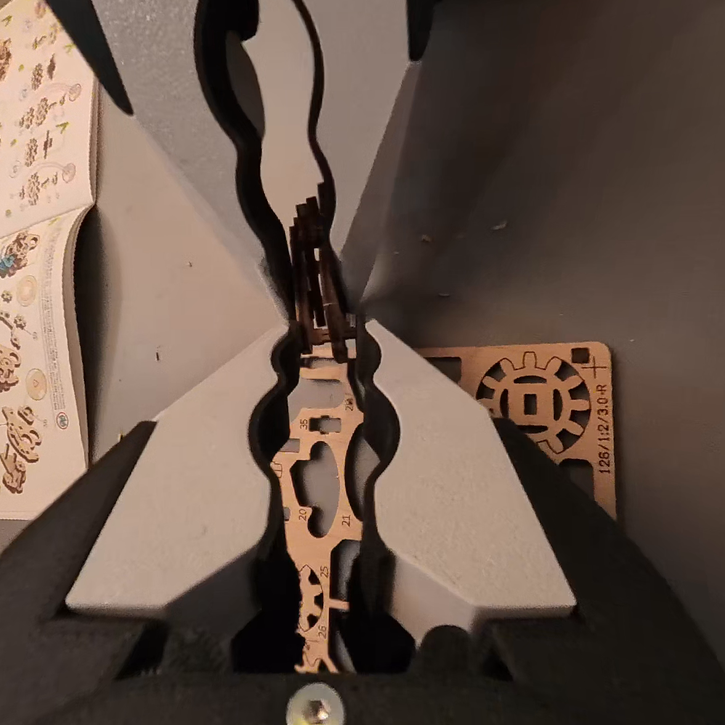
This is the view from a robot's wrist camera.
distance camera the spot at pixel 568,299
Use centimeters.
approx. 14.8 centimeters
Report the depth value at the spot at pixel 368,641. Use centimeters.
approx. 15.6 centimeters
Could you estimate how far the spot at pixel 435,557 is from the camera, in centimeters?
approx. 7.0 centimeters
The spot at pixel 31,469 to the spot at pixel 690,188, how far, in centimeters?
approx. 27.9 centimeters
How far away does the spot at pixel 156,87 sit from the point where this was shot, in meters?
approx. 0.109 meters
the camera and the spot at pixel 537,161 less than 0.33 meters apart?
yes
